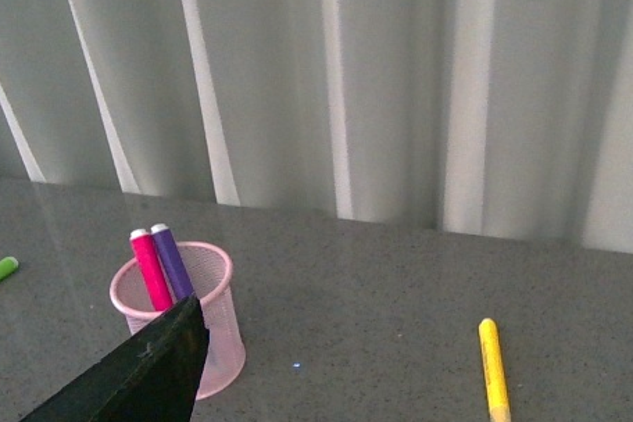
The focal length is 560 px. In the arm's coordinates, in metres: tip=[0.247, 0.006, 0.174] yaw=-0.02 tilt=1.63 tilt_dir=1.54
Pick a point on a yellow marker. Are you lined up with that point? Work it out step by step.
Yellow marker: pixel (497, 387)
Where the gripper would land if lowered straight down: below the picture
Gap right in the picture ≈ 0.078 m
Gap up in the picture ≈ 0.236 m
Picture right, in the arm's axes = (cos(yaw), sin(yaw)) = (cos(-0.02), sin(-0.02)) = (1.000, -0.020)
Picture up, in the arm's axes = (-sin(yaw), cos(yaw)) = (0.020, 1.000)
Move = gap right * picture right + gap up * picture up = 0.078 * (1.000, -0.020) + 0.236 * (0.020, 1.000) = (0.083, 0.234) m
Goal = tip + move = (0.247, 0.006) + (0.083, 0.234) = (0.330, 0.240) m
Length of the move = sqrt(0.083^2 + 0.234^2) = 0.248 m
Lined up (within 0.02 m)? 0.248 >= 0.02, so no
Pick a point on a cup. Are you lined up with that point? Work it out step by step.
Cup: pixel (221, 354)
Where the gripper would land if lowered straight down: below the picture
Gap right in the picture ≈ -0.138 m
Gap up in the picture ≈ 0.250 m
Picture right, in the arm's axes = (cos(yaw), sin(yaw)) = (cos(-0.02), sin(-0.02)) = (1.000, -0.020)
Picture up, in the arm's axes = (-sin(yaw), cos(yaw)) = (0.020, 1.000)
Move = gap right * picture right + gap up * picture up = -0.138 * (1.000, -0.020) + 0.250 * (0.020, 1.000) = (-0.133, 0.253) m
Goal = tip + move = (0.247, 0.006) + (-0.133, 0.253) = (0.114, 0.259) m
Length of the move = sqrt((-0.133)^2 + 0.253^2) = 0.286 m
Lined up (within 0.02 m)? 0.286 >= 0.02, so no
